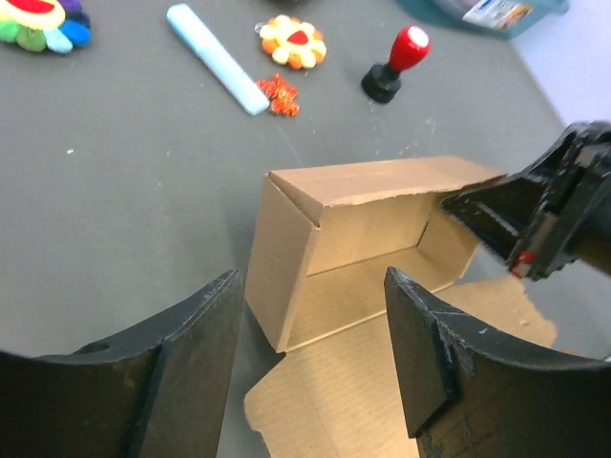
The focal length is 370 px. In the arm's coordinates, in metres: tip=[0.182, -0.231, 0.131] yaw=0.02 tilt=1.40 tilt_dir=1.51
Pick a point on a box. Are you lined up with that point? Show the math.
Box: pixel (336, 223)
Where the gripper would land if lowered vertically: (235, 339)
Gap right in the picture ≈ 0.052 m
Gap up in the picture ≈ 0.075 m
Picture right, in the arm's axes = (cos(yaw), sin(yaw)) = (cos(0.02), sin(0.02)) = (1.000, 0.020)
Picture up, in the arm's axes = (-sin(yaw), cos(yaw)) = (-0.020, 1.000)
Move = gap right × picture right + gap up × picture up = 0.052 × (1.000, 0.020) + 0.075 × (-0.020, 1.000) = (0.050, 0.076) m
Goal = tip + move = (0.182, -0.231) + (0.050, 0.076) = (0.232, -0.155) m
Distance to move = √(0.050² + 0.076²) = 0.091 m
Lined up (within 0.02 m)? 0.091 ≥ 0.02, so no
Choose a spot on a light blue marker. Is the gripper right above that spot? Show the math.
Light blue marker: pixel (185, 23)
Where the gripper would land if lowered vertically: (235, 339)
Gap right in the picture ≈ -0.079 m
Gap up in the picture ≈ 0.257 m
Picture right, in the arm's axes = (cos(yaw), sin(yaw)) = (cos(0.02), sin(0.02)) = (1.000, 0.020)
Picture up, in the arm's axes = (-sin(yaw), cos(yaw)) = (-0.020, 1.000)
Move = gap right × picture right + gap up × picture up = -0.079 × (1.000, 0.020) + 0.257 × (-0.020, 1.000) = (-0.084, 0.255) m
Goal = tip + move = (0.182, -0.231) + (-0.084, 0.255) = (0.098, 0.024) m
Distance to move = √((-0.084)² + 0.255²) = 0.268 m
Lined up (within 0.02 m)? 0.268 ≥ 0.02, so no
